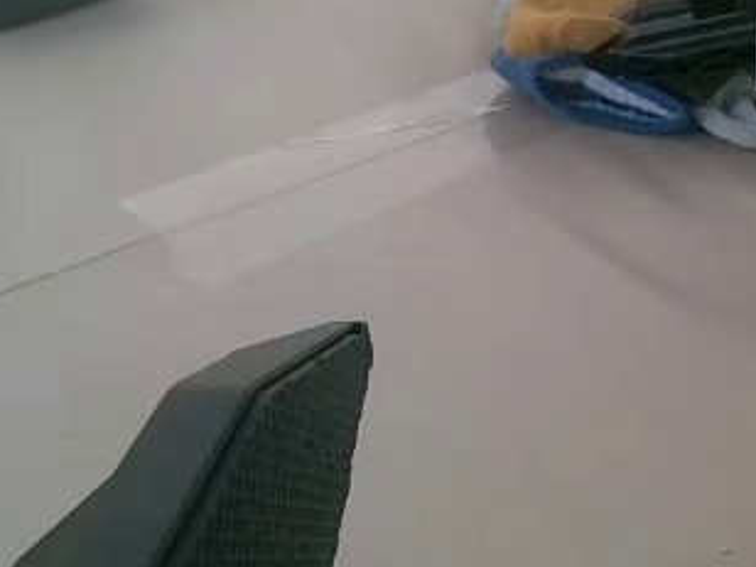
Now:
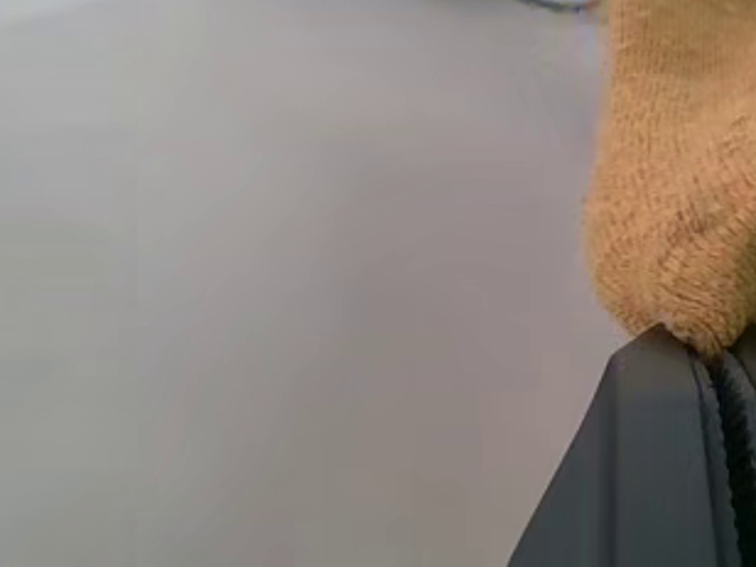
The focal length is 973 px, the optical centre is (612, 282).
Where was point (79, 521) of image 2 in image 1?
[377, 544]
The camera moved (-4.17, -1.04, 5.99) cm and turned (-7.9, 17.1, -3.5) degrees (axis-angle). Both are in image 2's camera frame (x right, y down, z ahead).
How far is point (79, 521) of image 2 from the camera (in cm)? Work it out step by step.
In image 1: (377, 544)
Lens distortion: too large to triangulate
Estimated depth ≈ 14.3 cm
